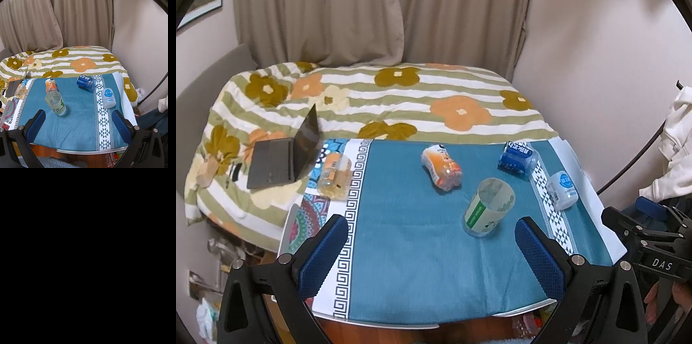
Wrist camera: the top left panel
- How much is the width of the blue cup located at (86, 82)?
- The blue cup located at (86, 82): about 2.5 inches.
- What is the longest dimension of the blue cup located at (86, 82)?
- Looks like 4.0 inches.
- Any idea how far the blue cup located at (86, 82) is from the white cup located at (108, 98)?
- About 5.1 inches.
